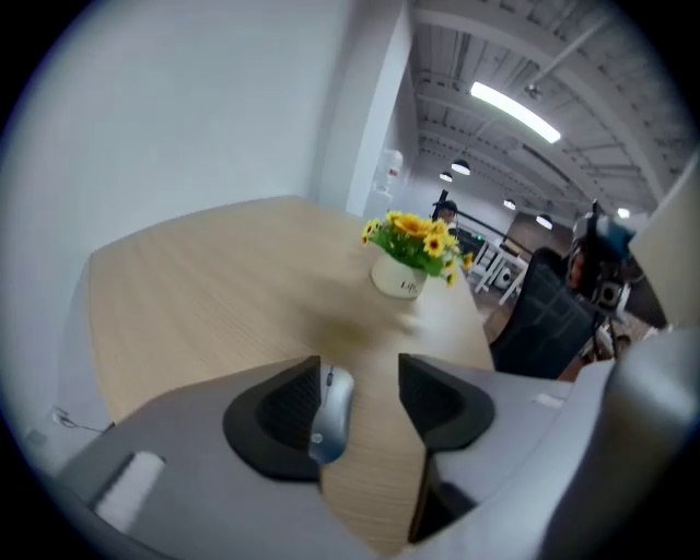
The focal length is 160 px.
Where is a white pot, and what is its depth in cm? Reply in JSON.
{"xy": [395, 279], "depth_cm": 33.5}
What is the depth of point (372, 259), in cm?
46.8
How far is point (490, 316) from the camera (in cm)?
206.7
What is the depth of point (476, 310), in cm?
40.0
